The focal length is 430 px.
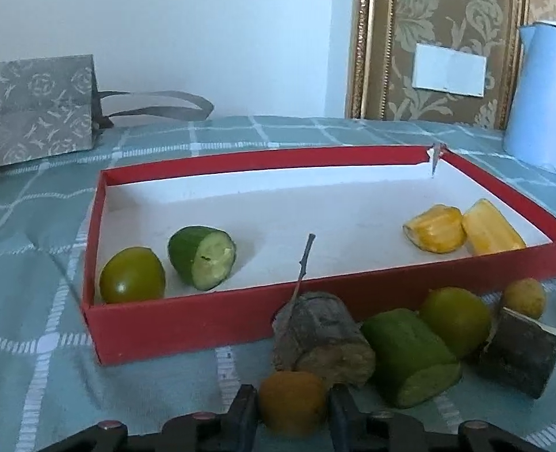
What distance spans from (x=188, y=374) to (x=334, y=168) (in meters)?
0.25

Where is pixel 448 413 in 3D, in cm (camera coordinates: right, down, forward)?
(7.4, 7.8, 16.2)

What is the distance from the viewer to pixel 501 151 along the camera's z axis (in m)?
0.61

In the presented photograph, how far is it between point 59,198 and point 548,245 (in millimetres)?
394

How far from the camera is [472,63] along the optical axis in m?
0.78

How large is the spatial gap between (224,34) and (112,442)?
77.4 cm

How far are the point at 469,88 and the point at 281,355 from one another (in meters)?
0.82

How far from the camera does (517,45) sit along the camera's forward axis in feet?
2.55

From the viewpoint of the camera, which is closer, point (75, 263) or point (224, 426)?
point (224, 426)

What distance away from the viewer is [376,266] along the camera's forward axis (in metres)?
0.26

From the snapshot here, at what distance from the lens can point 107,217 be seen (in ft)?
1.03

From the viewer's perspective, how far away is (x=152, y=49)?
28.22 inches

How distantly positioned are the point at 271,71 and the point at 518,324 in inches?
28.26

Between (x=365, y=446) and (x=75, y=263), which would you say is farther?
(x=75, y=263)

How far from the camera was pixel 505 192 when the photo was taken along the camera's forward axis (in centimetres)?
33.2

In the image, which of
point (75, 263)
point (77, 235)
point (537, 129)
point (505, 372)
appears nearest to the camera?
point (505, 372)

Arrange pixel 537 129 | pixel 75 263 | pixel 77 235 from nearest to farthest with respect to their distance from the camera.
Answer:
pixel 75 263
pixel 77 235
pixel 537 129

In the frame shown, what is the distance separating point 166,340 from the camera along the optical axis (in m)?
0.18

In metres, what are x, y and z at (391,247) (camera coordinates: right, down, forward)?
(0.077, 0.014, 0.287)

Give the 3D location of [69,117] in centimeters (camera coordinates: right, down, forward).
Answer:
(-24.6, -13.6, 46.0)

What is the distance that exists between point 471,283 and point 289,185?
18.8cm

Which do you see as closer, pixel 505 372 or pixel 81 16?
pixel 505 372

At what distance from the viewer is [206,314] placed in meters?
0.18
